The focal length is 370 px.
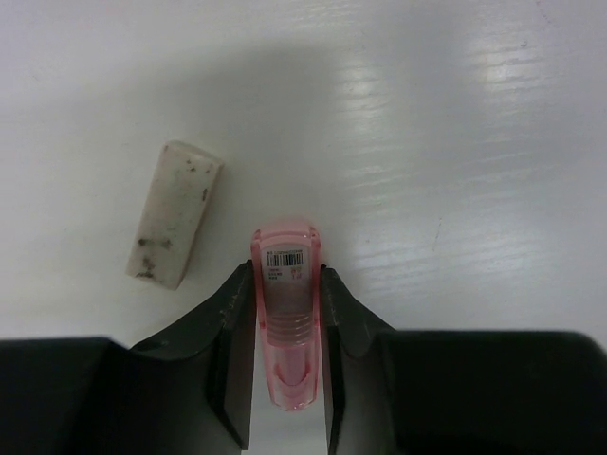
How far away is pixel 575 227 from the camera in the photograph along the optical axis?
14.6 cm

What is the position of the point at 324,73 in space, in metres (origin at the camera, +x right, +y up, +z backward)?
(0.006, 0.054, -0.129)

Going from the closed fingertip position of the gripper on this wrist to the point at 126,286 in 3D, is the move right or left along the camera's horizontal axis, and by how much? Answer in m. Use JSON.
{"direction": "left", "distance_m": 0.068}

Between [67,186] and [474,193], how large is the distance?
15.5cm

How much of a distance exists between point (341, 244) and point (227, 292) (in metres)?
0.053

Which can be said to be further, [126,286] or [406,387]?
[126,286]

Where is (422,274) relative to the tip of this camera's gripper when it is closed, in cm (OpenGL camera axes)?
(5.4, 0.0, -0.2)

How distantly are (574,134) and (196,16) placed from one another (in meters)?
0.140

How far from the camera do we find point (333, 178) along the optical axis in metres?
0.140

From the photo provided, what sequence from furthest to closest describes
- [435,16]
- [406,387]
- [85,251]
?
[85,251] > [435,16] > [406,387]

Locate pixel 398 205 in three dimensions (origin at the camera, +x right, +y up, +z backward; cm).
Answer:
(3.5, 0.9, -14.3)

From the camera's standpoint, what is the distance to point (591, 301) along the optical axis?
15.5 centimetres

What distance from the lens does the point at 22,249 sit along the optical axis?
0.485ft

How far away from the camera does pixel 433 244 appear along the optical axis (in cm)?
14.7

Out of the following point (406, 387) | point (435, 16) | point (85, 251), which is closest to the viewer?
point (406, 387)

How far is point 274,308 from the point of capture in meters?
0.145

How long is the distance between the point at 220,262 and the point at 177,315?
1.23 inches

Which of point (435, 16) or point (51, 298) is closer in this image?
point (435, 16)

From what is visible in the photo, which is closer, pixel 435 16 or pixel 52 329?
pixel 435 16

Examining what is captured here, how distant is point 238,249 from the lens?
5.83 inches

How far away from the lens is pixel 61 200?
0.142 meters

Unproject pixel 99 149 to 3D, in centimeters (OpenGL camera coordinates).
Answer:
(-7.7, 2.9, -13.6)

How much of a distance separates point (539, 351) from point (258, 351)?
0.470 ft

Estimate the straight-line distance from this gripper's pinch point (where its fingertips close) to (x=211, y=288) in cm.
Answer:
3.4

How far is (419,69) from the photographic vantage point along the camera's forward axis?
12.9cm

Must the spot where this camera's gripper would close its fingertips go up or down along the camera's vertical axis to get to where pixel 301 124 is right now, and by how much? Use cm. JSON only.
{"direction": "up", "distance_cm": 5.6}

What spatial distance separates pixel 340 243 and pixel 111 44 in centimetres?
10.8
